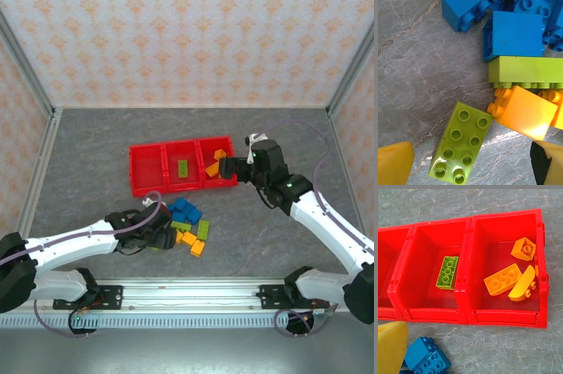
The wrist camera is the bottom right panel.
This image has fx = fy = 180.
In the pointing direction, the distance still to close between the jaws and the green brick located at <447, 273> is 23.6 cm.
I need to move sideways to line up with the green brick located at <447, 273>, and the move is 9.8 cm to the left.
